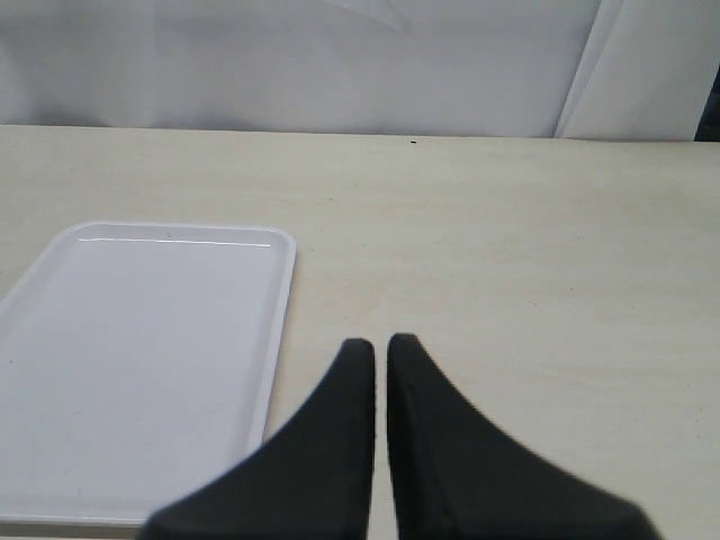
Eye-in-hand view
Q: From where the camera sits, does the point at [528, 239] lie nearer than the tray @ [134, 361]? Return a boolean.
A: False
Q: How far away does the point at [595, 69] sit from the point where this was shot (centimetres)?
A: About 64.9 centimetres
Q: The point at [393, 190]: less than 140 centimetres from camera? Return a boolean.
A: True
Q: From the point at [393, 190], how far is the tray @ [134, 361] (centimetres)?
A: About 31.2 centimetres
